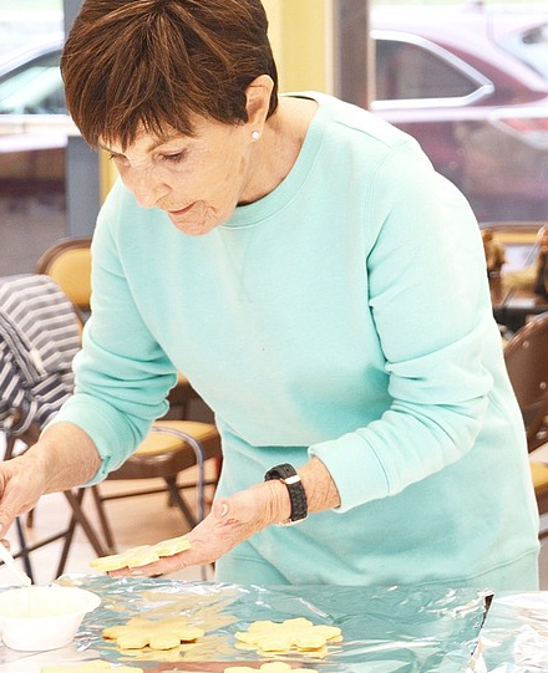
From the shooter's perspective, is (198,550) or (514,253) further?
(514,253)

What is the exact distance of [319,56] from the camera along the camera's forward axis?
6.02 metres

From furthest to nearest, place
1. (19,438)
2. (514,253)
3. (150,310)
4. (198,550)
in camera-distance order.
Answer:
(514,253) > (19,438) > (150,310) > (198,550)

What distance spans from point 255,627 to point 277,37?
453 cm

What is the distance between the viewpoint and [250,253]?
1.70m

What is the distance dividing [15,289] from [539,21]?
10.7 ft

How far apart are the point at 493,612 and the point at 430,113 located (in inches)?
187

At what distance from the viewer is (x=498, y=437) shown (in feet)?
5.90

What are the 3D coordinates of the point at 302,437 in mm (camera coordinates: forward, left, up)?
(1760, -37, -133)

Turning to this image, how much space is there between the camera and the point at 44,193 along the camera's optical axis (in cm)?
628

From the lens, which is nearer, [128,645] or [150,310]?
[128,645]

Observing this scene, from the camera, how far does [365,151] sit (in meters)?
1.65

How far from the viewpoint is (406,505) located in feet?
5.75

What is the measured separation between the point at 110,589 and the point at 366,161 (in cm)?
65

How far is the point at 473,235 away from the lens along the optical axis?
1698 mm

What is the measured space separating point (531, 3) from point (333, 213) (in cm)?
460

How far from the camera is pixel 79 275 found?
15.1 ft

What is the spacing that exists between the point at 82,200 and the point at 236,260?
459cm

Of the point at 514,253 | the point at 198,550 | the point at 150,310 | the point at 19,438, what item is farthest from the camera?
the point at 514,253

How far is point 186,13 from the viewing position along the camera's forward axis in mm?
1421

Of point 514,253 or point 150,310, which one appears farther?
point 514,253

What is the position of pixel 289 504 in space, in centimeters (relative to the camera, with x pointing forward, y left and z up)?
(156, -2, -20)

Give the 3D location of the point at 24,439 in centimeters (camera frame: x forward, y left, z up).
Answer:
(359, 68, -28)
